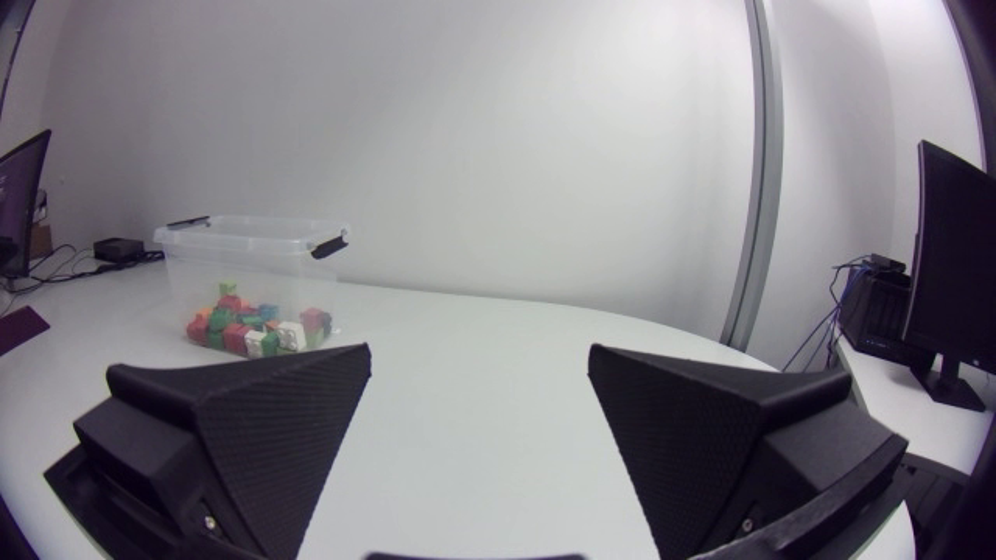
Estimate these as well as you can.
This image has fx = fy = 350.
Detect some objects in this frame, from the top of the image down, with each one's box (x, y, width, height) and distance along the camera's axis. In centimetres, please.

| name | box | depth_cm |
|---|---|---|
| clear plastic storage box | [154, 216, 195, 142] | 37.2 |
| colorful toy block | [209, 308, 26, 25] | 38.9 |
| colorful toy block | [299, 308, 23, 25] | 44.0 |
| colorful toy block | [187, 316, 22, 29] | 39.4 |
| colorful toy block | [277, 320, 30, 32] | 39.7 |
| colorful toy block | [223, 324, 29, 31] | 39.8 |
| colorful toy block | [244, 330, 22, 28] | 39.9 |
| colorful toy block | [260, 331, 20, 25] | 39.9 |

